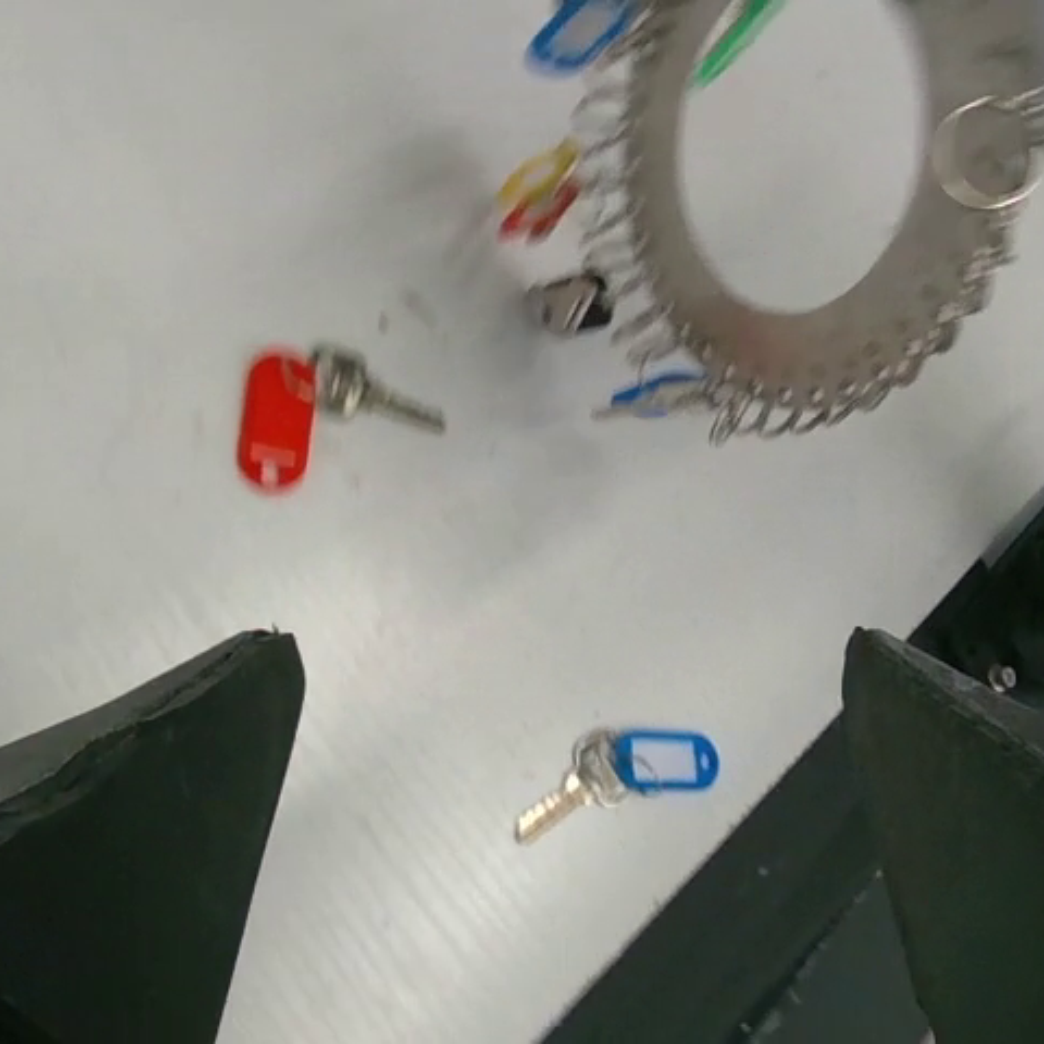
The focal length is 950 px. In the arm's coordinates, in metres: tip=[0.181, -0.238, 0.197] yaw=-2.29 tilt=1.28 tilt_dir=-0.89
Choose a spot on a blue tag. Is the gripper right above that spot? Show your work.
Blue tag: at (662, 760)
Going straight down, the gripper lands at: (290, 761)
Error right in the picture ≈ 0.135 m
Error up in the picture ≈ 0.009 m
Picture right, in the arm's axes = (cos(yaw), sin(yaw)) = (cos(-2.29), sin(-2.29)) = (-0.659, -0.752)
Picture up, in the arm's axes = (-sin(yaw), cos(yaw)) = (0.752, -0.659)
Move = error right × picture right + error up × picture up = 0.135 × (-0.659, -0.752) + 0.009 × (0.752, -0.659) = (-0.082, -0.107) m
Goal = tip + move = (0.181, -0.238) + (-0.082, -0.107) = (0.099, -0.345) m
Distance to move = √((-0.082)² + (-0.107)²) = 0.135 m
Lined up (within 0.02 m)? 0.135 ≥ 0.02, so no
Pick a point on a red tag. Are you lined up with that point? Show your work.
Red tag: at (277, 392)
Going straight down, the gripper lands at: (290, 761)
Error right in the picture ≈ -0.020 m
Error up in the picture ≈ 0.117 m
Picture right, in the arm's axes = (cos(yaw), sin(yaw)) = (cos(-2.29), sin(-2.29)) = (-0.659, -0.752)
Picture up, in the arm's axes = (-sin(yaw), cos(yaw)) = (0.752, -0.659)
Move = error right × picture right + error up × picture up = -0.020 × (-0.659, -0.752) + 0.117 × (0.752, -0.659) = (0.101, -0.062) m
Goal = tip + move = (0.181, -0.238) + (0.101, -0.062) = (0.282, -0.300) m
Distance to move = √(0.101² + (-0.062)²) = 0.119 m
Lined up (within 0.02 m)? 0.119 ≥ 0.02, so no
